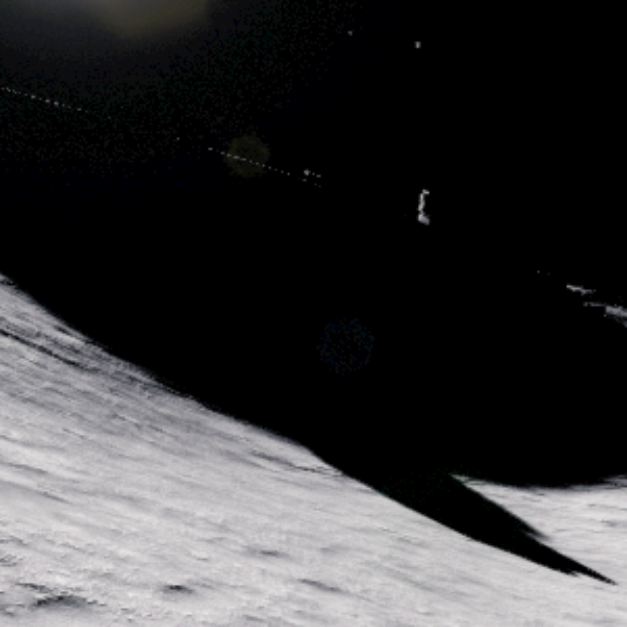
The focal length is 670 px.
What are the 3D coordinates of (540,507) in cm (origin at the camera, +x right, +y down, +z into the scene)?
(703, 592, 2197)

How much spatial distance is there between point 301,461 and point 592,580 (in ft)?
25.5

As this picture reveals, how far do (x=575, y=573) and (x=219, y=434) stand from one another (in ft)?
29.8

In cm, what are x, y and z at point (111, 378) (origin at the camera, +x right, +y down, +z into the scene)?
(-598, 182, 1973)

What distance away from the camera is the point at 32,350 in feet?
60.6

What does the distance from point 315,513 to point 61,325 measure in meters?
14.8

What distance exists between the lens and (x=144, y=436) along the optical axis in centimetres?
1462

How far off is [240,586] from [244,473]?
302 inches

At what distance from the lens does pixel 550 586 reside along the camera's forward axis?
13065 mm

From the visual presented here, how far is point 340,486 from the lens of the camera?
17372mm

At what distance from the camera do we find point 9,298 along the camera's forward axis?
24.1 meters

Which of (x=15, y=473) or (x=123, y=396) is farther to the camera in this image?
(x=123, y=396)

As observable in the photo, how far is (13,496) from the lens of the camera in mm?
7567

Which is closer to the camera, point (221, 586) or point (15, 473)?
point (221, 586)

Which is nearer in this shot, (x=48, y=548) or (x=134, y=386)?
(x=48, y=548)

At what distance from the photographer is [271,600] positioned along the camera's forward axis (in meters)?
7.17

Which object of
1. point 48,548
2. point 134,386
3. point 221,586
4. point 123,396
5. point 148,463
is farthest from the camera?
point 134,386

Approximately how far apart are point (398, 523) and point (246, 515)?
16.3ft

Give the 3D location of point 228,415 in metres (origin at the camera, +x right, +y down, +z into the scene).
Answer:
(-2.80, 3.18, 21.90)

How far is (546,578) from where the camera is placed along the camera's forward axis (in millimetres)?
13828

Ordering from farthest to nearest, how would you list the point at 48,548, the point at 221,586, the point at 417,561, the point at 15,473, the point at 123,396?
1. the point at 123,396
2. the point at 417,561
3. the point at 15,473
4. the point at 221,586
5. the point at 48,548

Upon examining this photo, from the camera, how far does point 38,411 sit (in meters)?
12.9

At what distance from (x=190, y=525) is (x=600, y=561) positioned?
12.0 meters
